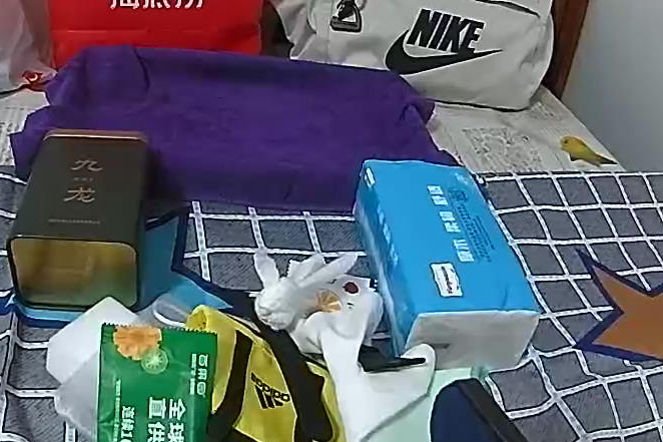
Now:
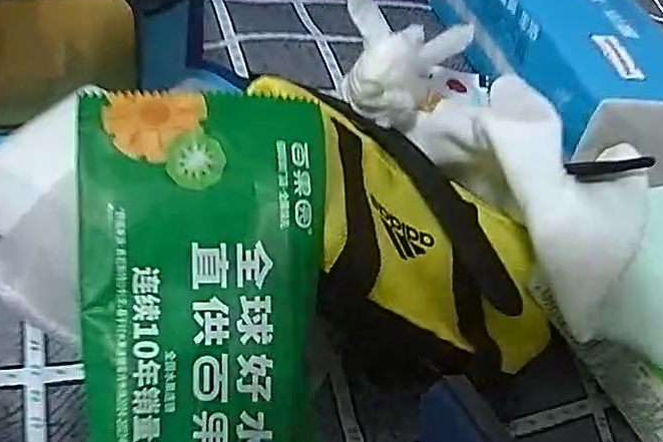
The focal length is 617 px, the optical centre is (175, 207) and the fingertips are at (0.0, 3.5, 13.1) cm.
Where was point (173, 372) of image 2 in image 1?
out of view
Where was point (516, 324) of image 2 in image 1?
out of view
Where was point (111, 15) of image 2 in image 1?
[122, 250]
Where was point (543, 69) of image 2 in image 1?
[397, 286]
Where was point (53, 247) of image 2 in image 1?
[86, 393]
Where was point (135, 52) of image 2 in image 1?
[137, 266]
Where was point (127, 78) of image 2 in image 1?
[131, 286]
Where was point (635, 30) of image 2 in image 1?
[474, 254]
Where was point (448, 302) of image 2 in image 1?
[289, 432]
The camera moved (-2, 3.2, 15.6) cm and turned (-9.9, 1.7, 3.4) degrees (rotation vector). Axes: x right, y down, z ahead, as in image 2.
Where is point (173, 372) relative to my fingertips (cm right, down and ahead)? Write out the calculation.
In image 1: out of view, so can't triangulate
Depth ~ 12.3 cm
Right of the camera = (x - centre x) * depth / focal length = (173 - 175) * 12.3 / 617 = 0.0 cm
Down from the camera = (y - centre y) * depth / focal length = (372 - 207) * 12.3 / 617 = 3.3 cm
From the fingertips = (right, down, depth) - fingertips = (0.0, 3.3, 12.3) - (0.0, 3.5, 13.1) = (0.0, -0.2, -0.8) cm
If I closed now, would that point be between the fingertips? yes
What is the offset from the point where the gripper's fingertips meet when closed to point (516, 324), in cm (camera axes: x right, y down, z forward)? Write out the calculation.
In image 1: out of view, so can't triangulate
Depth ~ 15.0 cm
Right of the camera ~ 9.4 cm
Down from the camera ~ 3.2 cm
From the fingertips = (right, down, depth) - fingertips = (9.4, 3.2, 15.0) - (0.0, 3.5, 13.1) = (9.4, -0.3, 1.9) cm
If I closed now, would that point be between the fingertips? no
